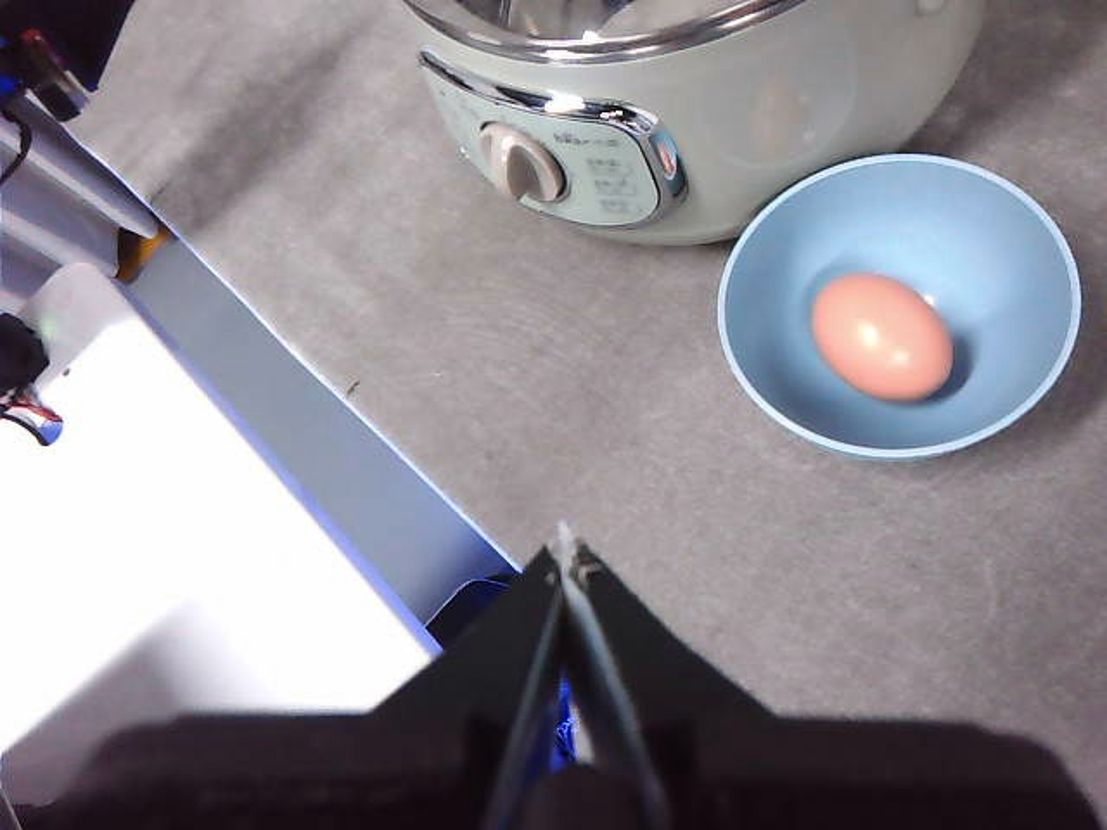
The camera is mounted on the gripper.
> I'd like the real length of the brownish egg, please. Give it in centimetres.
approximately 5.9 cm
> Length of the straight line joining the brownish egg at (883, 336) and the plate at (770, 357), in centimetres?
approximately 4.3 cm
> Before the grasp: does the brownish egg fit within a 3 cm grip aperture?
no
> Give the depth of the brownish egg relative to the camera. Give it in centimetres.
approximately 29.8 cm
